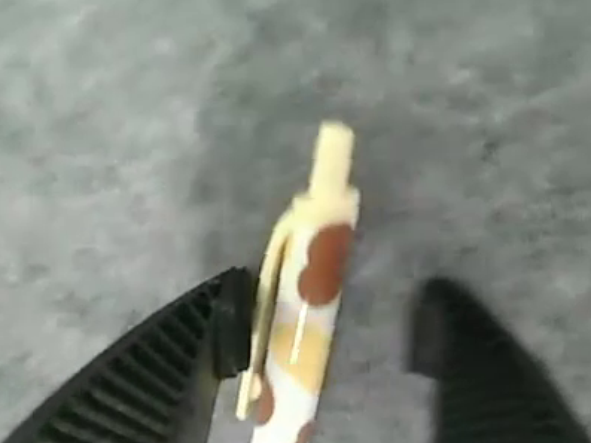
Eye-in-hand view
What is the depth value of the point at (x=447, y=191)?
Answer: 114 mm.
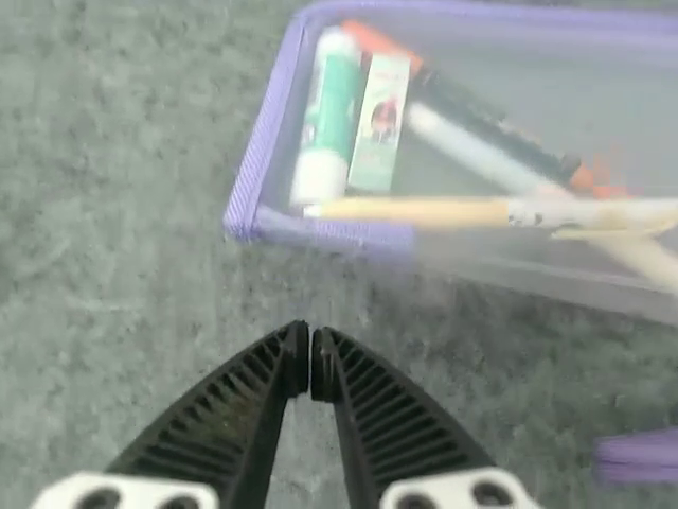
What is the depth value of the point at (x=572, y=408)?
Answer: 167 mm.
